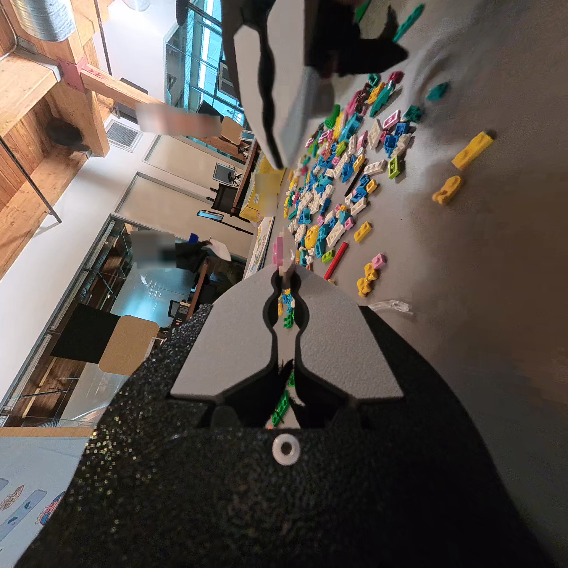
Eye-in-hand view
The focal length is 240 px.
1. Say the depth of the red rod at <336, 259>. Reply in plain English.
That's 211 mm.
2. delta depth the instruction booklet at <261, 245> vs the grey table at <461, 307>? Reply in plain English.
Depth difference is 448 mm.
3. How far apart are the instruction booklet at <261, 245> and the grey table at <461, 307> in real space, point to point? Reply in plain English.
The distance is about 477 mm.
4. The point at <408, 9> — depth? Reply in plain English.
The point at <408, 9> sits about 237 mm away.
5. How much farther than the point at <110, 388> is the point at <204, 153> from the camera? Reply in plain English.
1722 mm, approximately.
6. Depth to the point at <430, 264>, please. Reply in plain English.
125 mm.
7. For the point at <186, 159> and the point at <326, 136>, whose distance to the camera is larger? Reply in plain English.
I think the point at <186, 159>.
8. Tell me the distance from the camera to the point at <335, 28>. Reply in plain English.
That's 139 mm.
